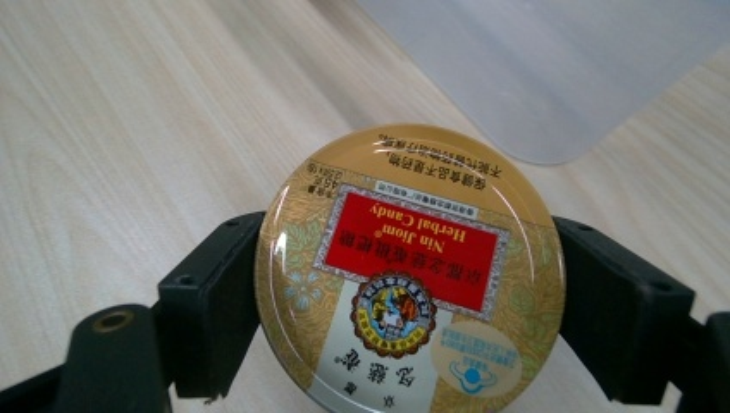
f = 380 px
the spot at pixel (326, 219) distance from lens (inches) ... 3
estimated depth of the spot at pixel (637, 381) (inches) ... 3
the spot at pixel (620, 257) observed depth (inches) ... 3
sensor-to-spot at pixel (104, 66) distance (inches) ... 7
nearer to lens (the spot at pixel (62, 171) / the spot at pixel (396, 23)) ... spot at pixel (62, 171)
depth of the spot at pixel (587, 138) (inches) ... 7
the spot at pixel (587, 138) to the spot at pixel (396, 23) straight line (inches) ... 4
